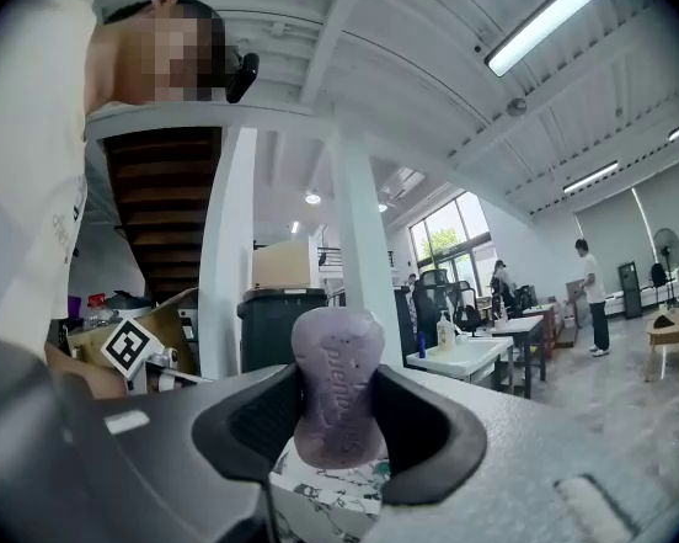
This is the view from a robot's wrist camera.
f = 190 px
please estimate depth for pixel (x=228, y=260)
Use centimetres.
121.0 centimetres, roughly.
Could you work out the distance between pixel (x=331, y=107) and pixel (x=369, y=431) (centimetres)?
Best guess: 193.3 centimetres.
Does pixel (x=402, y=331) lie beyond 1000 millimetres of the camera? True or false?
true
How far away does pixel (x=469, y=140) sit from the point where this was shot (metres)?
Close to 1.635 metres.
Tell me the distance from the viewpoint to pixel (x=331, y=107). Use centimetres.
The camera is 130.3 centimetres from pixel (x=331, y=107).
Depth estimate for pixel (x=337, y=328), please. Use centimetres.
I'd estimate 10.0 centimetres.
